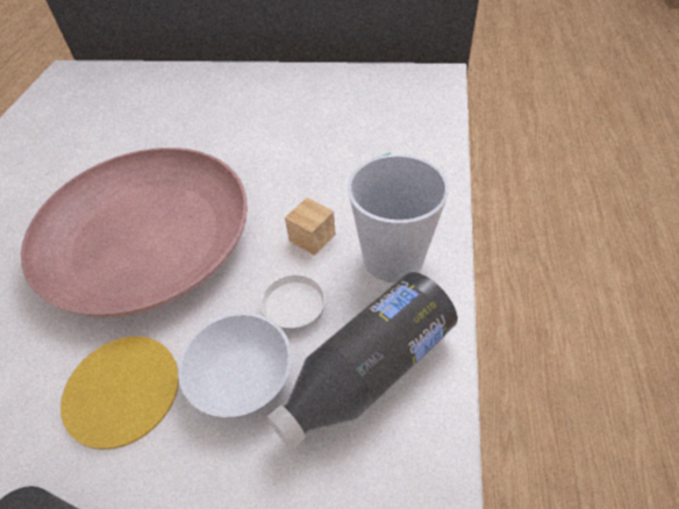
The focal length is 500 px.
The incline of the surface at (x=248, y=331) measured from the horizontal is 51°.
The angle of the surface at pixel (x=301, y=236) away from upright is 0°.
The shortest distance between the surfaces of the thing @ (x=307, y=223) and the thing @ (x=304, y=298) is 0.035 m.
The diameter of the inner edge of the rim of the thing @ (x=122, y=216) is 0.235 m.
